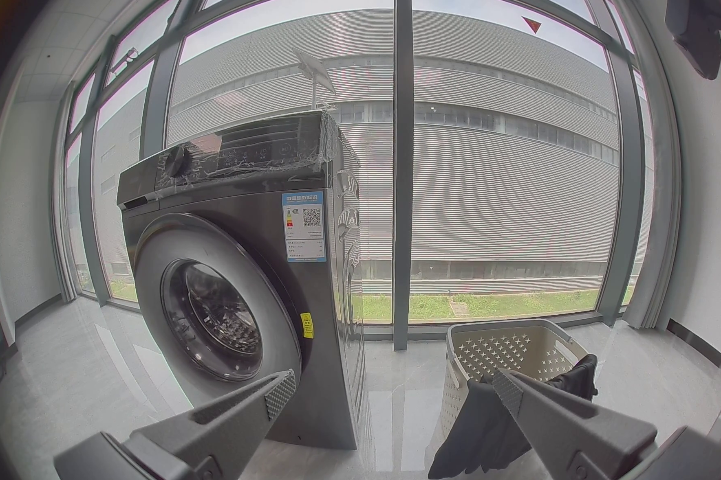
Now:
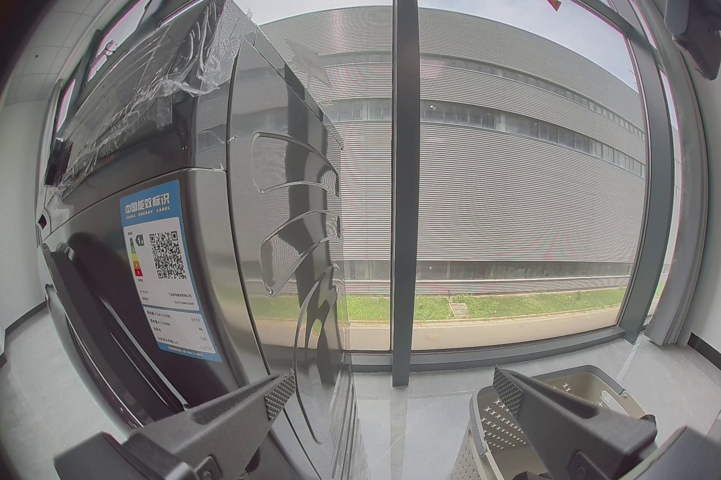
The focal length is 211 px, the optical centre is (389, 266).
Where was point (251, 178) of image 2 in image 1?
[337, 191]
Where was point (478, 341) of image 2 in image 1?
[465, 317]
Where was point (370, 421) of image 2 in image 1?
[376, 374]
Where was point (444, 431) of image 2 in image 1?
[435, 382]
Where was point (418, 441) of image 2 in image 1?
[414, 389]
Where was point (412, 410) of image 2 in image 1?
[410, 367]
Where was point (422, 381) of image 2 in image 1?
[418, 347]
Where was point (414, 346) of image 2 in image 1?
[412, 320]
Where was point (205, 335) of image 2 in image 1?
[322, 249]
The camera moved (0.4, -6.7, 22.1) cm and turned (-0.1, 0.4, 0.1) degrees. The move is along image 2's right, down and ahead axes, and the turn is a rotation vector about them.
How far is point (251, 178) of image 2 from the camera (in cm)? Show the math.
Match in image 1: (337, 191)
Lens distortion: too large to triangulate
Estimated depth ≈ 12.4 cm
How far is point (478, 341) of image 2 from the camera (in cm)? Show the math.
Match in image 1: (465, 317)
Lens distortion: too large to triangulate
Estimated depth ≈ 91.5 cm
